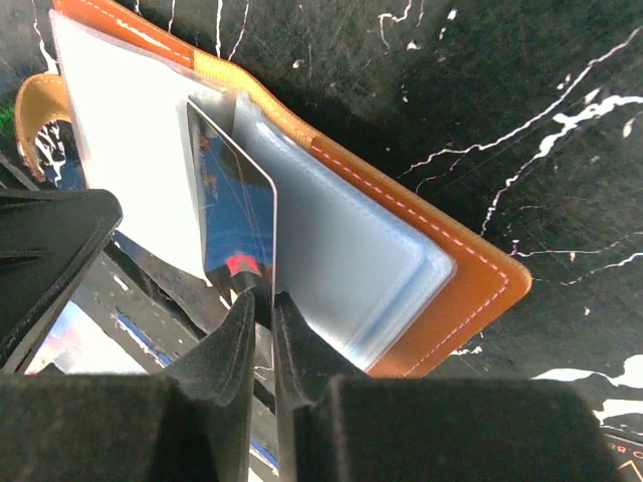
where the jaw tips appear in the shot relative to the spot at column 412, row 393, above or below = Above.
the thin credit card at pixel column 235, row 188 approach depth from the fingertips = 1.7cm.
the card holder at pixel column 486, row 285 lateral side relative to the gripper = Right.
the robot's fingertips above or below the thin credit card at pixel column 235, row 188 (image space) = Below.
